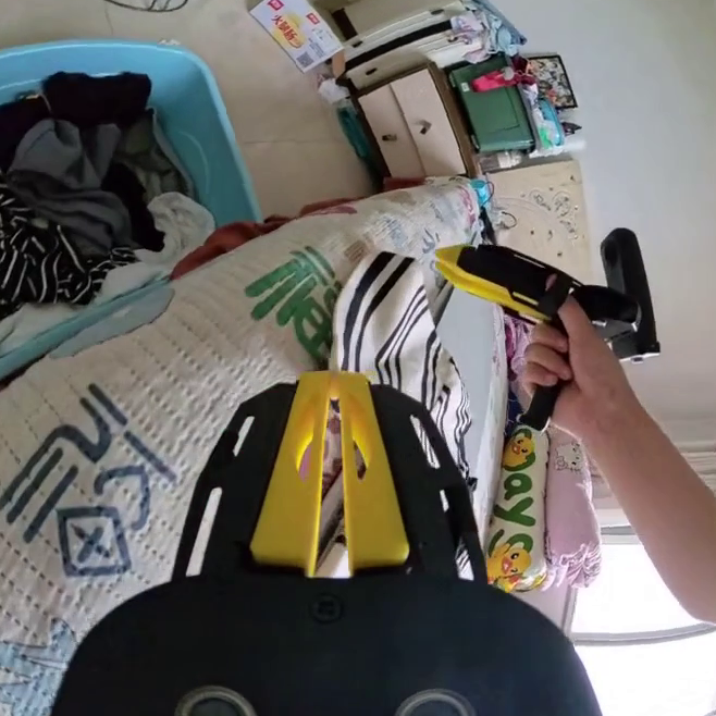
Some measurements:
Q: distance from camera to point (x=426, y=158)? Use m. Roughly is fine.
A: Approximately 1.06 metres.
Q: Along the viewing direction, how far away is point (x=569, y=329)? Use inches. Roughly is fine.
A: Approximately 8 inches.
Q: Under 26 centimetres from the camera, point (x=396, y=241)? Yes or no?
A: No.
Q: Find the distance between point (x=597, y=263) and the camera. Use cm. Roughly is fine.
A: Approximately 135 centimetres.
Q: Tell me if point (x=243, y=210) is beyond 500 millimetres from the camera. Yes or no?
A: No.
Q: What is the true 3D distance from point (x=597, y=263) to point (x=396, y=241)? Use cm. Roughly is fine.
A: Approximately 165 centimetres.
